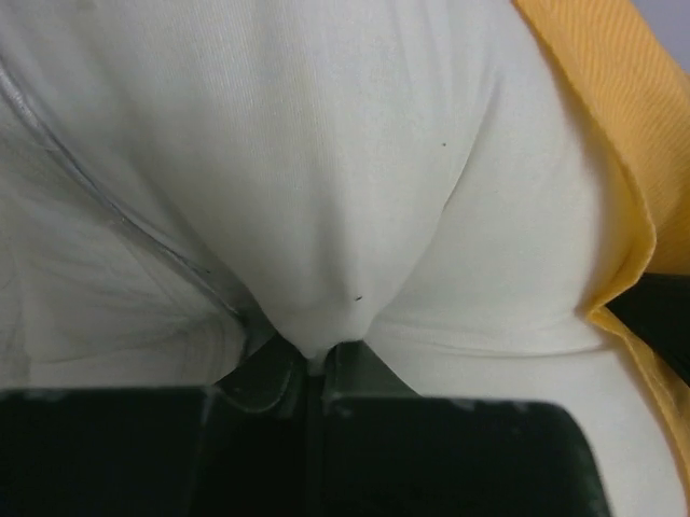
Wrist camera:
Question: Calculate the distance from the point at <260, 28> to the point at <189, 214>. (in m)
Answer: About 0.056 m

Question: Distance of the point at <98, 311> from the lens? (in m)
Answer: About 0.120 m

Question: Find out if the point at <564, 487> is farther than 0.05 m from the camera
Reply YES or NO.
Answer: NO

